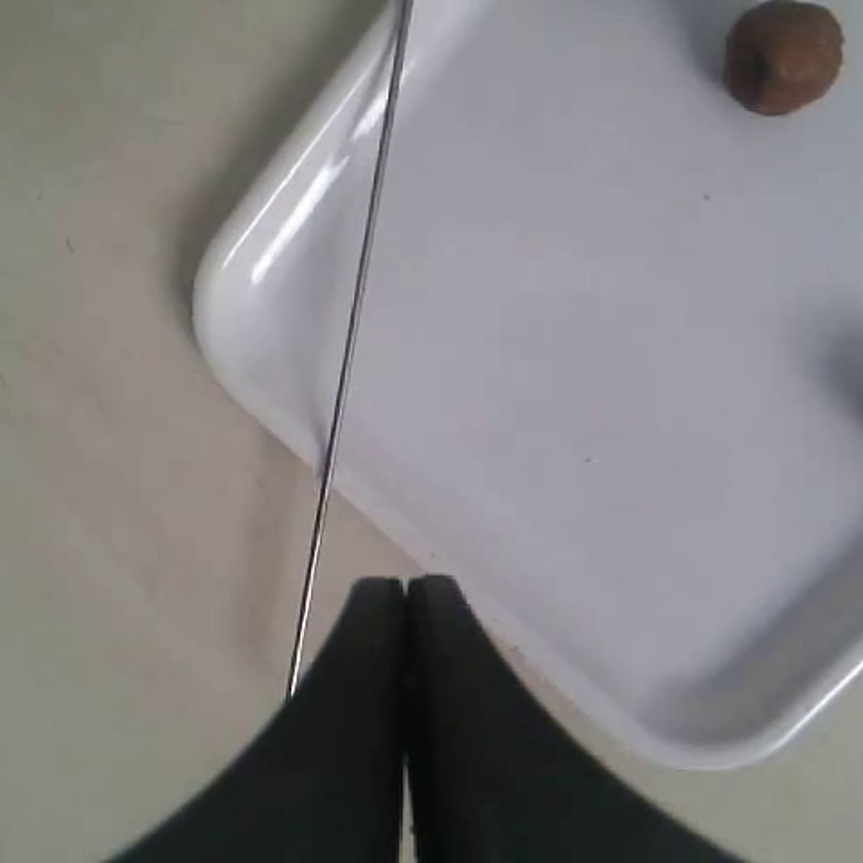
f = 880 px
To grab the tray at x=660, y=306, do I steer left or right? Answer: Going by the photo, right.
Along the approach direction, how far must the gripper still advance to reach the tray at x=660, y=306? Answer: 118 mm forward.
